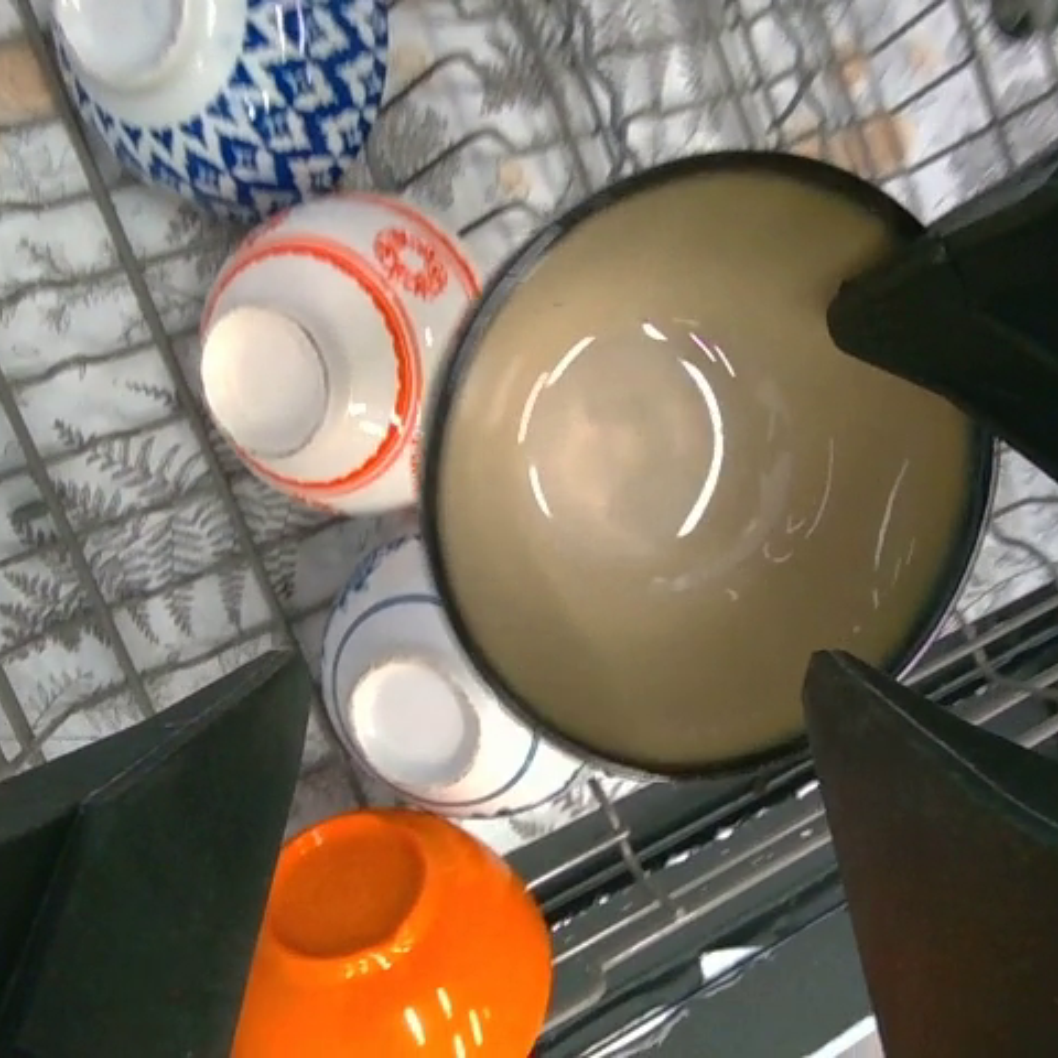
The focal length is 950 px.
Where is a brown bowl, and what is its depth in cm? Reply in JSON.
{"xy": [704, 490], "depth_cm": 23.1}
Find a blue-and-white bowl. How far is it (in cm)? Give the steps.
Pixel: (223, 89)
Edge pixels: (80, 110), (378, 110)
Size in the image = 378 − 80 = 298 px
Physical size ≈ 9.4 cm
Depth = focal length × physical size / size in the image = 950 × 9.4 / 298 = 30.0 cm
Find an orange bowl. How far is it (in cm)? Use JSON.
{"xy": [404, 942], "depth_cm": 27.8}
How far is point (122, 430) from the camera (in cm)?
35.2
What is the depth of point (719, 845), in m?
0.43
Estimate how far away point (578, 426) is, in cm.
22.3
